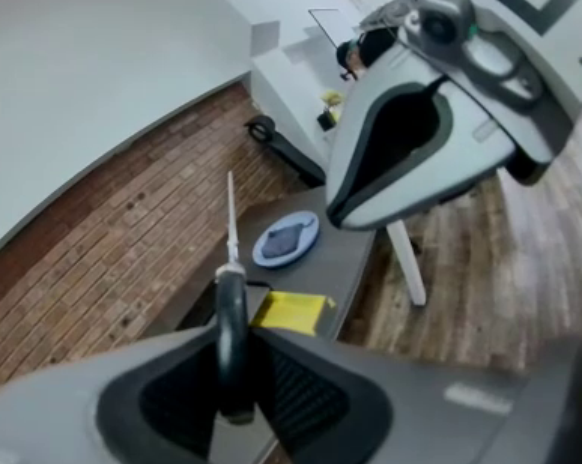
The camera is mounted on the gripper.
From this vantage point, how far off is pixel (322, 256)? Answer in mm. 646
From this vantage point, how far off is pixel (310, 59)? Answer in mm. 1947
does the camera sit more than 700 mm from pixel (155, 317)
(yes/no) Yes.
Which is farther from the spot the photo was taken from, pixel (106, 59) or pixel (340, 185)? pixel (106, 59)
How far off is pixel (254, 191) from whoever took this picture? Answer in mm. 1375
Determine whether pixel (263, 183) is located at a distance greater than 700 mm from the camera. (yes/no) Yes.
